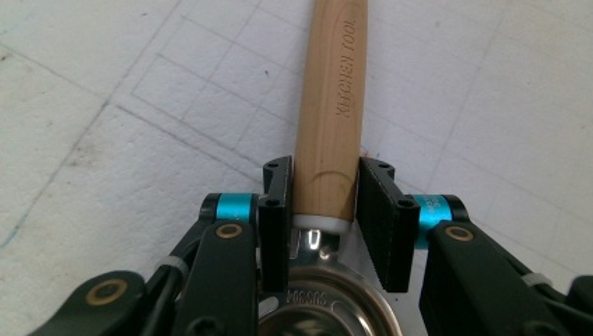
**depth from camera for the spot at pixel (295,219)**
8.9 cm

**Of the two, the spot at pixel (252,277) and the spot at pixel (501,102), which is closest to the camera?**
the spot at pixel (252,277)

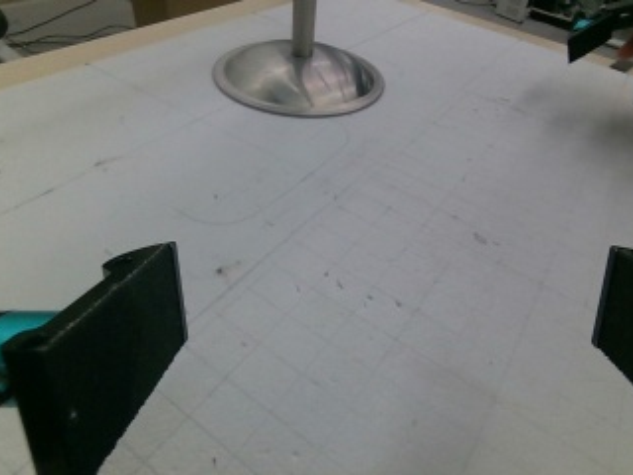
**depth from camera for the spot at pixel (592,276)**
22.8 cm

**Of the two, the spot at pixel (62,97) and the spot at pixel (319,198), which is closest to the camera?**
the spot at pixel (319,198)

